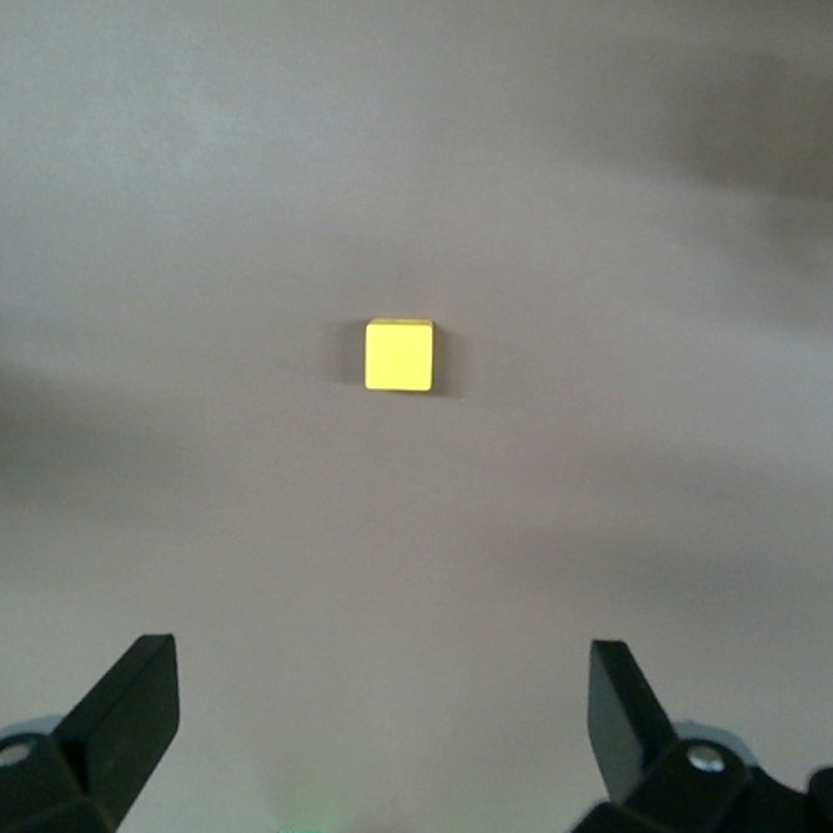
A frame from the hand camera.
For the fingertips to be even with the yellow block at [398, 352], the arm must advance 37.3cm.
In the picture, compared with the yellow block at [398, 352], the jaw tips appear lower.
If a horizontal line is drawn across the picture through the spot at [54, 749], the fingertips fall above it.
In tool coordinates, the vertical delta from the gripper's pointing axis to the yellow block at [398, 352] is 5.4cm up.
